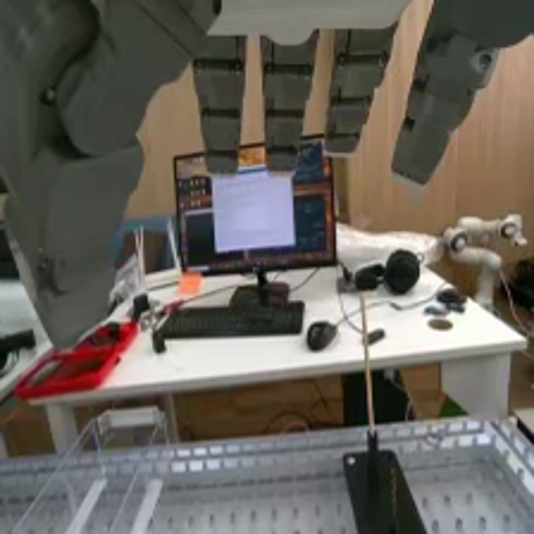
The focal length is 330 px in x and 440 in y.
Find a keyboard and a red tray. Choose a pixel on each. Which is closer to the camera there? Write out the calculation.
Keyboard: pixel (234, 320), depth ≈ 96.8 cm
Red tray: pixel (82, 365), depth ≈ 83.5 cm
Comparison: 83.5 < 96.8
Closer: red tray
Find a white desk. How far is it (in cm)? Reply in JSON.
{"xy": [227, 368], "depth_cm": 78.3}
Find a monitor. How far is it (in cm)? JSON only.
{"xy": [256, 220], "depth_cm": 108.3}
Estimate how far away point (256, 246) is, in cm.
108.9
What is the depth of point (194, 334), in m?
0.942
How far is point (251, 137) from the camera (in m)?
2.634
